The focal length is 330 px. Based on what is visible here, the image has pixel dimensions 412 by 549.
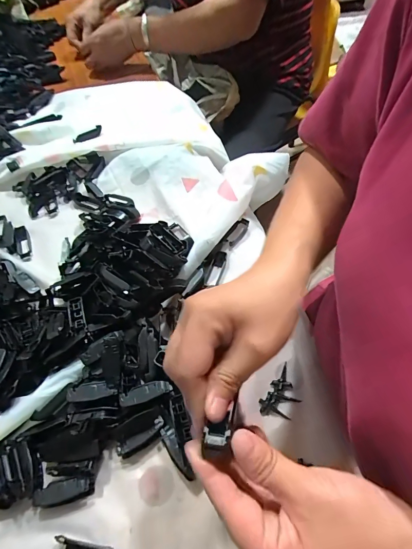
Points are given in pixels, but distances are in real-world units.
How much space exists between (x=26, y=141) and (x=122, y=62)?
0.31 meters

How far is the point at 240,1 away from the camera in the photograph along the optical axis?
1.982 ft

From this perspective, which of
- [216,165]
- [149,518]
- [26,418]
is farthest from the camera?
[216,165]

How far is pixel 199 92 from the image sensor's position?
91.5 centimetres

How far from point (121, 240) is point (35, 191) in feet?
0.64

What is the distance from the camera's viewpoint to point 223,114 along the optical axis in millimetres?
738

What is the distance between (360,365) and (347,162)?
0.17 metres

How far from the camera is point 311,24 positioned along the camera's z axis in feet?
2.57

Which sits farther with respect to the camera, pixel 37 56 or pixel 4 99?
pixel 37 56

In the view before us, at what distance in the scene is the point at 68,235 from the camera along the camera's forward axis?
0.47m

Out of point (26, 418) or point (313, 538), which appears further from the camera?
point (26, 418)

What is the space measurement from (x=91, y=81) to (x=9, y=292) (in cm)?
56.5

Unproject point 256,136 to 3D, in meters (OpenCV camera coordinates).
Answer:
(0.121, -0.330, 0.786)

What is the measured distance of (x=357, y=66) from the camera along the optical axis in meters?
0.24

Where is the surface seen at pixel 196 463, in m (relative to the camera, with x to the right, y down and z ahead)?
(-0.005, 0.108, 0.188)

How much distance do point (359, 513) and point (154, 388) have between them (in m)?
0.19

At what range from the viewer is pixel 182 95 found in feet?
2.19

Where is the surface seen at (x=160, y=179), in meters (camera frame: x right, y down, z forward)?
(-0.069, -0.143, 0.494)

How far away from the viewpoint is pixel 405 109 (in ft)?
0.60

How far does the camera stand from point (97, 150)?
53.1 cm

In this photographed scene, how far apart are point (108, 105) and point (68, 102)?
8.1 centimetres

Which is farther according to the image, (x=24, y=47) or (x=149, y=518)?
(x=24, y=47)

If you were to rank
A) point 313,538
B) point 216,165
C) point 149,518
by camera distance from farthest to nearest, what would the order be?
point 216,165 > point 149,518 > point 313,538
